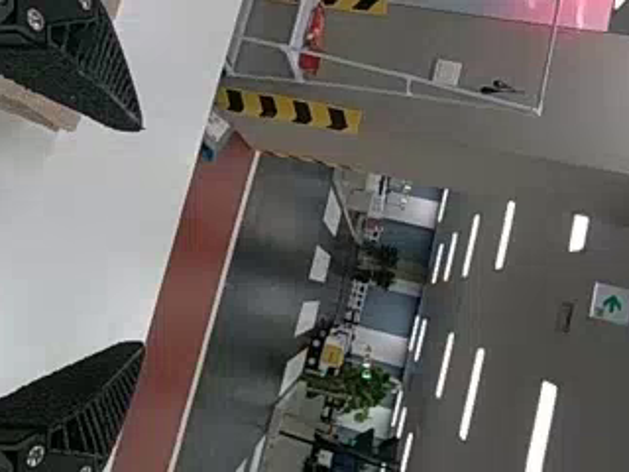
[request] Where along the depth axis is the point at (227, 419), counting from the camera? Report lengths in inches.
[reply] 154.0 in
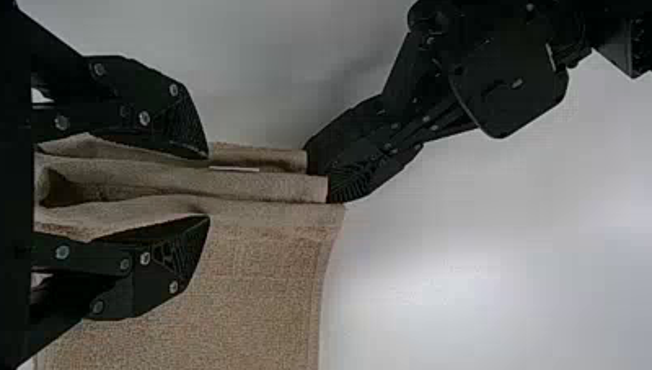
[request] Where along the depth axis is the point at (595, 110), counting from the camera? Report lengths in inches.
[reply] 13.0 in
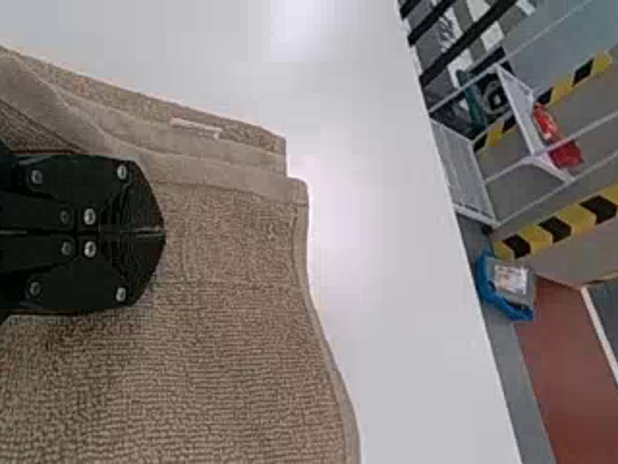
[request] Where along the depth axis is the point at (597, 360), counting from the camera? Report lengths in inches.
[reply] 87.2 in
